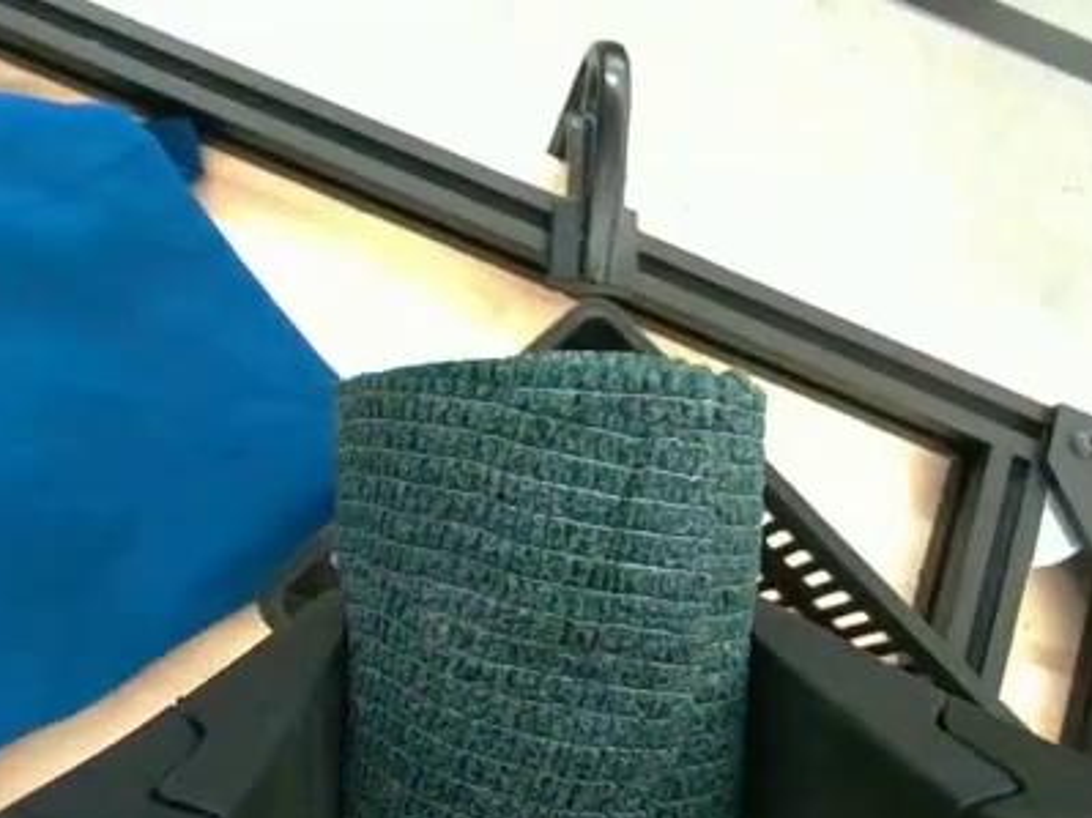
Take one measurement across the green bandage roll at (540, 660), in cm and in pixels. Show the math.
True size: about 3.9 cm
Edges: (351, 660), (745, 660)
Apparent size = 745 - 351 = 394 px
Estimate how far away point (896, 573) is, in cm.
27.2
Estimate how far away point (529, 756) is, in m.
0.079
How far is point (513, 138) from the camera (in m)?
0.281
